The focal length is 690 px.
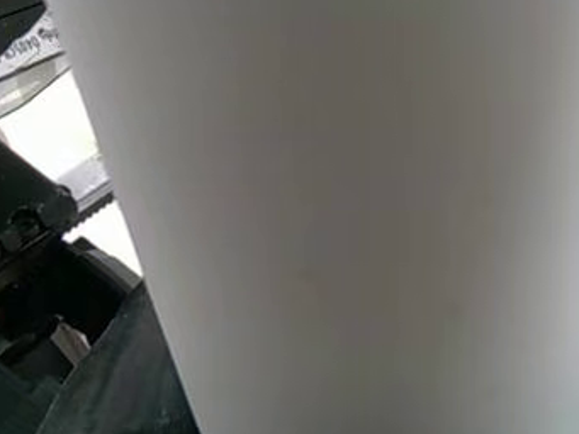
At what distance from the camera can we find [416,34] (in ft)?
0.17

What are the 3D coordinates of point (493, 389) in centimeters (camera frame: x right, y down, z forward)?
(1.6, 1.4, 5.4)

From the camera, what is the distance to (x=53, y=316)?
0.477 ft

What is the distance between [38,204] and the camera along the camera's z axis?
0.13 m

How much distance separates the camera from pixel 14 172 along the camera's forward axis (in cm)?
13.4

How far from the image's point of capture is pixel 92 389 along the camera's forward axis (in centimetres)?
6.3

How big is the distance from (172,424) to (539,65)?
0.140 ft

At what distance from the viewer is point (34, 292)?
140 millimetres

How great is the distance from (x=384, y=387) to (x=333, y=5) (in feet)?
0.10

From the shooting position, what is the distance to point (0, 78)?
10.0 cm

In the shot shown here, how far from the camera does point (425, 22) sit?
51 mm

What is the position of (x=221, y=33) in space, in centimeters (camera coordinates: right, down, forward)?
(-0.5, -1.4, 5.2)

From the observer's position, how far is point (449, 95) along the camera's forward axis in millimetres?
54

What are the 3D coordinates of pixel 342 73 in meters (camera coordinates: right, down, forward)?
(0.004, -0.011, 0.053)
